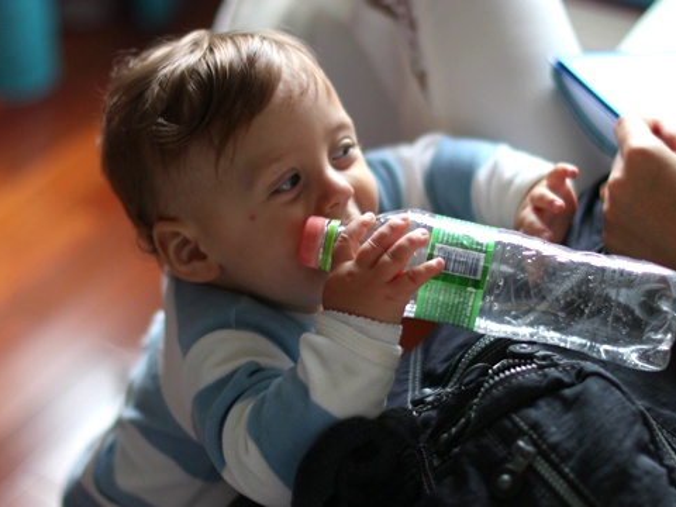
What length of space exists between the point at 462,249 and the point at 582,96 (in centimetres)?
28

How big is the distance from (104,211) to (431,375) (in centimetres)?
111

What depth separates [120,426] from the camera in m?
0.95

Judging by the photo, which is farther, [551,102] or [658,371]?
[551,102]

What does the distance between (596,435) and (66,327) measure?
112cm

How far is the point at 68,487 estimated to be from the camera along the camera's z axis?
103 cm

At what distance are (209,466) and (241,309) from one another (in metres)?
0.17

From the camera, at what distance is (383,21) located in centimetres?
108

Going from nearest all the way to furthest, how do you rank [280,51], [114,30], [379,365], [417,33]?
[379,365] < [280,51] < [417,33] < [114,30]

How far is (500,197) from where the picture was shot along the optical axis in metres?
0.97

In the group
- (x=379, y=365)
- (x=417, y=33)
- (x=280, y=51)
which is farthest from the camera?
(x=417, y=33)

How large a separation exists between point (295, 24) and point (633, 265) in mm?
489

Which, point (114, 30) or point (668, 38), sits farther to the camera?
point (114, 30)

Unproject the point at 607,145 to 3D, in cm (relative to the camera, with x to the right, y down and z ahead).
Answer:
(27, -11, 94)

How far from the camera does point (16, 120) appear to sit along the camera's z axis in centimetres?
196

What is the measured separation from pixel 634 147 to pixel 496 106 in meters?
0.25

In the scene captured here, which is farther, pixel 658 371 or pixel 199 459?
pixel 199 459

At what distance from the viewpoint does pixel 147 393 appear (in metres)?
0.92

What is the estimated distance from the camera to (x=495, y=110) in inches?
40.1

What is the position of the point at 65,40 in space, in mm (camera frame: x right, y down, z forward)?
(-619, -485, 2196)

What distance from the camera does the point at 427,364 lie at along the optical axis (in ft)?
2.71

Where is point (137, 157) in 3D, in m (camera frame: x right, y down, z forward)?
(-0.17, -0.08, 0.83)

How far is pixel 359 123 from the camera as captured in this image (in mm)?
1153
